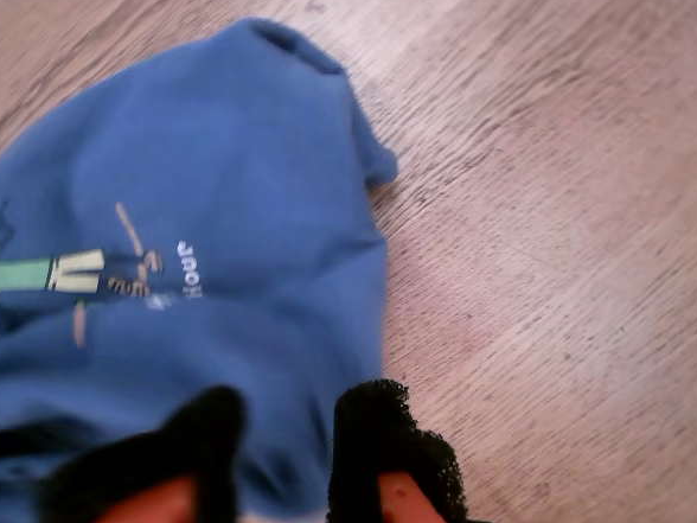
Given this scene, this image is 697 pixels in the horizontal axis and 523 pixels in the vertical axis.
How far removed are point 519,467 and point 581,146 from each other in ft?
0.521

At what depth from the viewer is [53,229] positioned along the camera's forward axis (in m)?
0.179

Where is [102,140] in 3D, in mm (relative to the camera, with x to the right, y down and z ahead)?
(-114, -56, 176)

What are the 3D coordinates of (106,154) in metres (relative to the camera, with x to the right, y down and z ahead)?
(-0.112, -0.050, 0.177)

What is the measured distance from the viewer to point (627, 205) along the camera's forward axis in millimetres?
202

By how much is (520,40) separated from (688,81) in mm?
78

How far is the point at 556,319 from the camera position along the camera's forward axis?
0.207 m

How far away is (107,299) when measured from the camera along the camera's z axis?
0.587 ft

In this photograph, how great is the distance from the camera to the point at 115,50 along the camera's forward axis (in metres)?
0.232

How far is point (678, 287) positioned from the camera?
199mm

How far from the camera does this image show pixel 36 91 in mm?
238

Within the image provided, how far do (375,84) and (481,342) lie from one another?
0.145 meters

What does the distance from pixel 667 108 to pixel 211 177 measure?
214 mm

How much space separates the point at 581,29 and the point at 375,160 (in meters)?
0.118

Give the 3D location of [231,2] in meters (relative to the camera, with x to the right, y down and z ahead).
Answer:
(-0.067, -0.149, 0.225)

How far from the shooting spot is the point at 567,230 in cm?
20.6

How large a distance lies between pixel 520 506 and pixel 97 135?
26.9 cm

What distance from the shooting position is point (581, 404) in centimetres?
20.6
